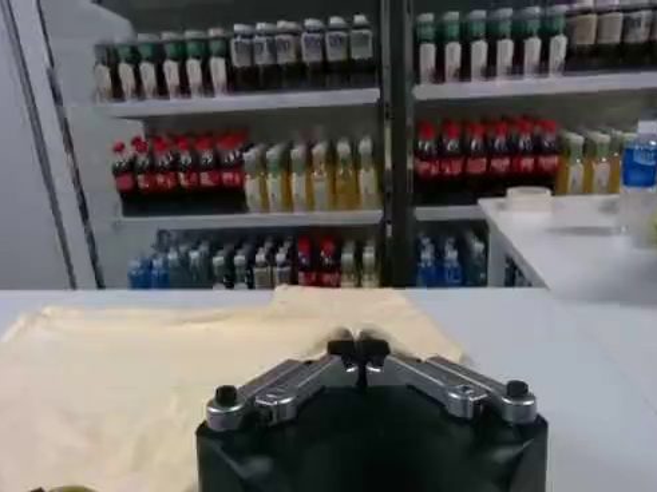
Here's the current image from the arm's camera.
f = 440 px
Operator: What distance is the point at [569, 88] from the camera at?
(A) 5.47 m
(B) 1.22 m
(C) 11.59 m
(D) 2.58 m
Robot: (B)
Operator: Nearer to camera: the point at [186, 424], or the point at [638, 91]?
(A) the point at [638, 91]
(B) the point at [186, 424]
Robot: (B)
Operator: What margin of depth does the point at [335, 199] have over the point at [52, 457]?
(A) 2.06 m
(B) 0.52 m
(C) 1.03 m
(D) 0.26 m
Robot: (C)
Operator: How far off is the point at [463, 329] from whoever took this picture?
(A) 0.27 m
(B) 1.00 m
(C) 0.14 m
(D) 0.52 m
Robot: (D)
